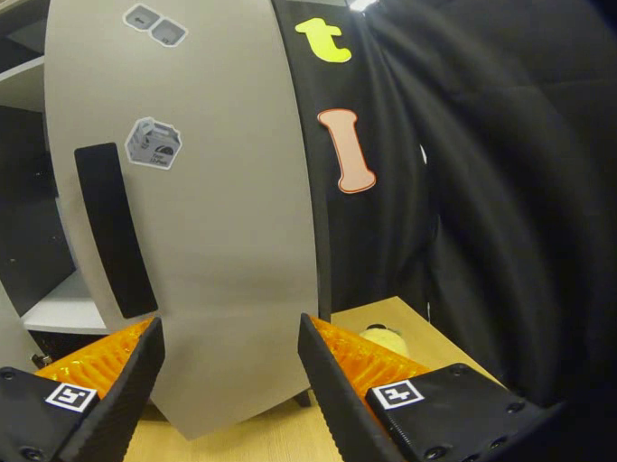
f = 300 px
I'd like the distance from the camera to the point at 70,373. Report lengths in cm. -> 6.7 centimetres or so.
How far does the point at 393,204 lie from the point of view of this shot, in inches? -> Approximately 40.0 inches.
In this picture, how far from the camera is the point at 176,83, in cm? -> 19.3 centimetres.
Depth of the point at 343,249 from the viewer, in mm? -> That's 954 millimetres.
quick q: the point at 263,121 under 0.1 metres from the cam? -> no
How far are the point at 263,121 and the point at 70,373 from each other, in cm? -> Estimated: 27.2 centimetres.
